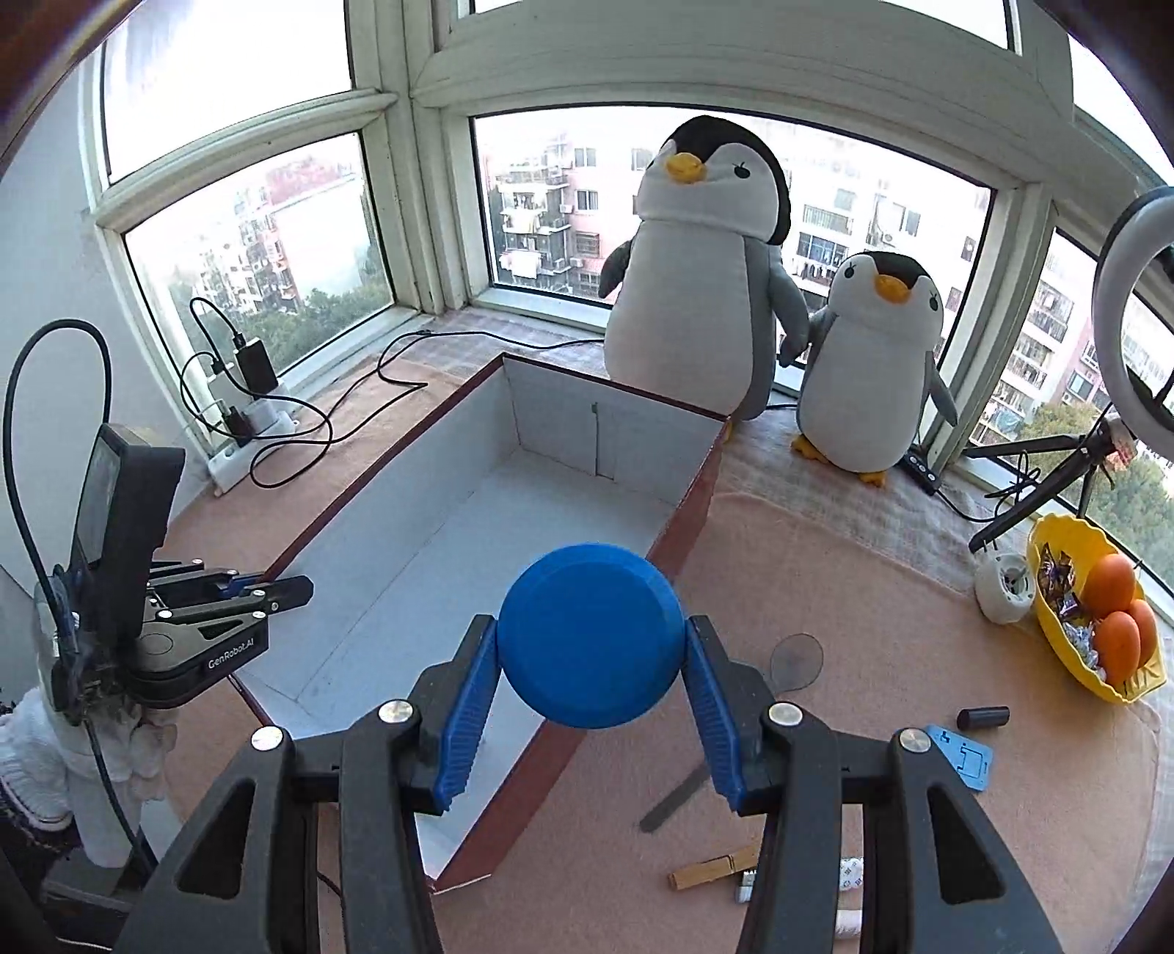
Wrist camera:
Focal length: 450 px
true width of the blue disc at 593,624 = 4.7 centimetres
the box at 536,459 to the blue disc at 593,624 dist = 31.6 centimetres
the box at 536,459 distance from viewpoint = 41.2 centimetres
